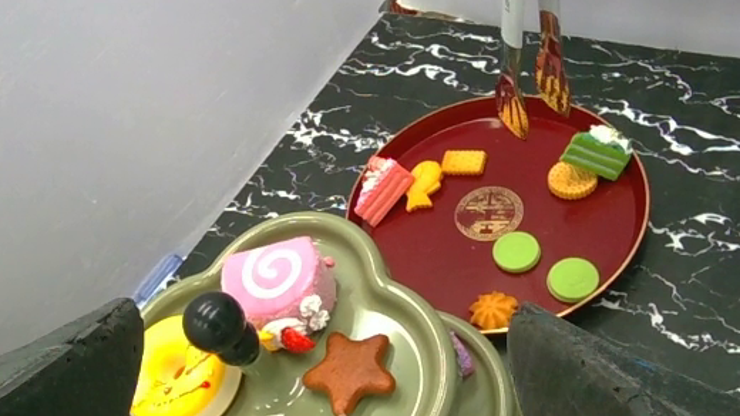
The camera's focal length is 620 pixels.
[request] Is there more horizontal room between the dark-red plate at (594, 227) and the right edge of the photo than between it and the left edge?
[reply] No
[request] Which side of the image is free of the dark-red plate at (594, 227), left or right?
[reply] Left
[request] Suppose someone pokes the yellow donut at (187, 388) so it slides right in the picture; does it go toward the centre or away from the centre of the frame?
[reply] Toward the centre
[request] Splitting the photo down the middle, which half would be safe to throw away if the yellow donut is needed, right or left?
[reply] Right
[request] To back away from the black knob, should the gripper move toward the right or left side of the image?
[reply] Right
